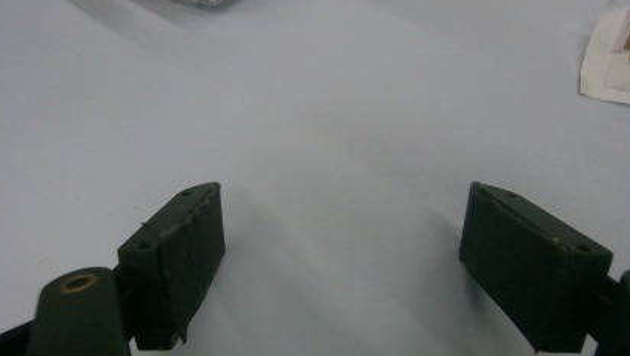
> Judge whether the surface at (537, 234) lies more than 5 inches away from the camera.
no
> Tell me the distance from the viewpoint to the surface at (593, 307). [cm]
6.1 centimeters
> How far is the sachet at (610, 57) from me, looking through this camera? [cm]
14.4 centimeters
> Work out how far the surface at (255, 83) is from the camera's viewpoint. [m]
0.140 meters
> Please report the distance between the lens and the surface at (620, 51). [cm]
14.4 centimeters
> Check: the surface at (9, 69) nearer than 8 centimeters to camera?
no
